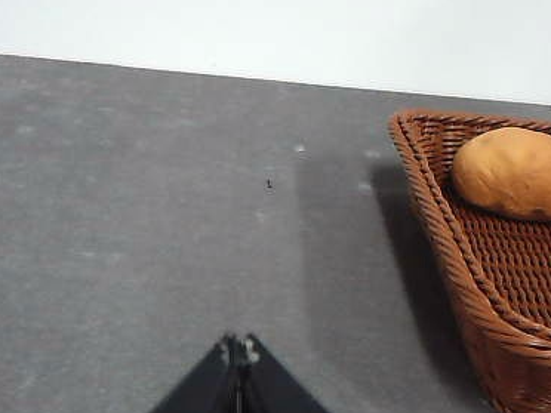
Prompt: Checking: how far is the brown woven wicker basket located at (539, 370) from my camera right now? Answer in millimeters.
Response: Approximately 277 mm.

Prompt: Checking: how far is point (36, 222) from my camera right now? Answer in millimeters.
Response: Approximately 423 mm.

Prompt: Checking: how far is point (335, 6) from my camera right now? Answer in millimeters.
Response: Approximately 727 mm.

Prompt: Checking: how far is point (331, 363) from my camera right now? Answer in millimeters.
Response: Approximately 338 mm.

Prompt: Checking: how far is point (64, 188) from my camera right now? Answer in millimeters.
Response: Approximately 470 mm.

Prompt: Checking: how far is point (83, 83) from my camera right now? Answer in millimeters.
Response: Approximately 687 mm.

